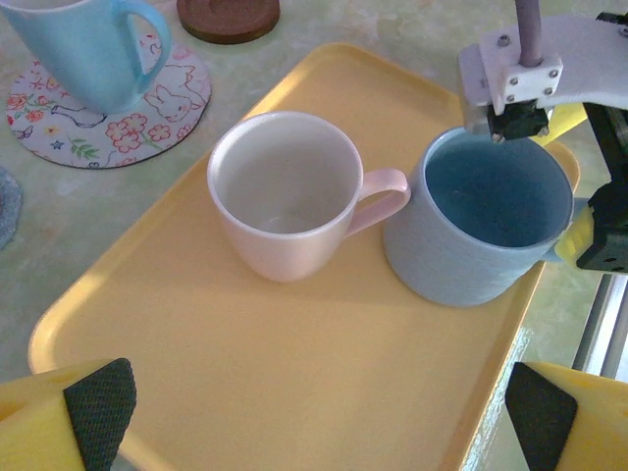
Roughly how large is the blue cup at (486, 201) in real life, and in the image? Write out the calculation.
Actual span ≈ 12.1 cm
Opposite edges: (417, 293), (532, 141)
Span in the image = √((532 - 417)² + (293 - 141)²) = 191 px
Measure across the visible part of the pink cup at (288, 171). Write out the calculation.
Actual span ≈ 8.5 cm
Opposite edges: (250, 119), (341, 241)
Span in the image = √((341 - 250)² + (241 - 119)²) = 152 px
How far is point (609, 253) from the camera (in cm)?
19.2
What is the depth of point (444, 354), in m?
0.262
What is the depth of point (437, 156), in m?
0.246
